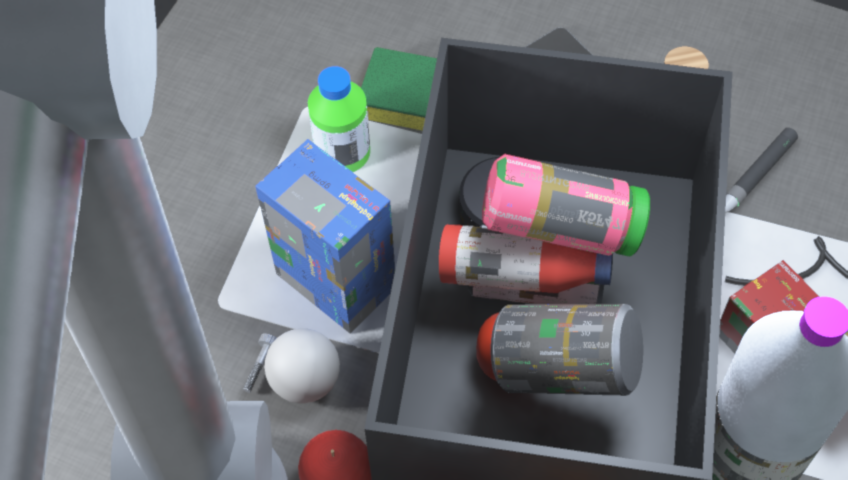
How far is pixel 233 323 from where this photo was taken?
1.205 meters

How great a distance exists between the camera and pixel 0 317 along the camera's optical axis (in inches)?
21.98

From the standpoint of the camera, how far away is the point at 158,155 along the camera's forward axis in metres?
1.302

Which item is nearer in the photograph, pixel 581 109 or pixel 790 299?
pixel 790 299

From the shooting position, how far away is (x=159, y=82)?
4.423 feet

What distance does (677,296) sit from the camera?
1207 mm

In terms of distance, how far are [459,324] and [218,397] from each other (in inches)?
13.25

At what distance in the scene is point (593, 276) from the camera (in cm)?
110.2

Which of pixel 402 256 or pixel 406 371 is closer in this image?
pixel 402 256

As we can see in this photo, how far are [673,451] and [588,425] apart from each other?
77mm

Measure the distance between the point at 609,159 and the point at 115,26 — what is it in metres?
0.770

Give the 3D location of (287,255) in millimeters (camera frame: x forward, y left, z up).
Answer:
(1163, 124, -14)

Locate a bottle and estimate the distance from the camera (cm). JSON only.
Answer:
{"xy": [782, 394], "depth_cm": 89.1}

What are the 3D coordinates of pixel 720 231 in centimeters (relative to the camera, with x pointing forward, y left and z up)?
(104.9, -24.3, 0.7)

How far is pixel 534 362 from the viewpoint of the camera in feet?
3.400

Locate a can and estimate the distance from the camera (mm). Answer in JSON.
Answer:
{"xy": [568, 349], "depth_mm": 1023}

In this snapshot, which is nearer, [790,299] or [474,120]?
[790,299]

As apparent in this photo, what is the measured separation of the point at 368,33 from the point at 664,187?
0.360m

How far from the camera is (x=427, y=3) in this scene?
1.397m
